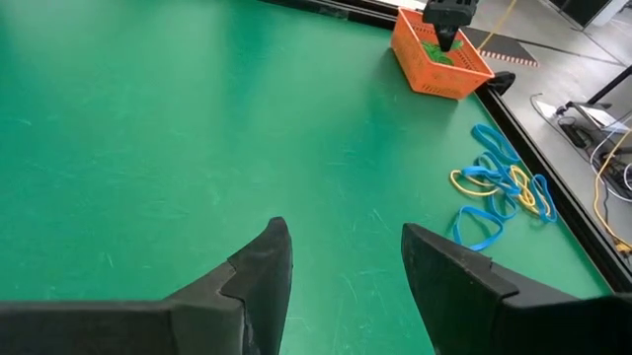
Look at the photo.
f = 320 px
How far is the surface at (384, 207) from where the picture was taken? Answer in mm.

Its depth is about 315 millimetres.

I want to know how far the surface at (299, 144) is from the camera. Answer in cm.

Its depth is about 33 centimetres.

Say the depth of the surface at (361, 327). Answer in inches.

It's roughly 9 inches from the lens.

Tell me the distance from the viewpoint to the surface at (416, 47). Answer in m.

Somewhere near 0.45 metres.

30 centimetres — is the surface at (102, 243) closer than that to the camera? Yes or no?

Yes.

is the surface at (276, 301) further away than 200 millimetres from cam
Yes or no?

No.

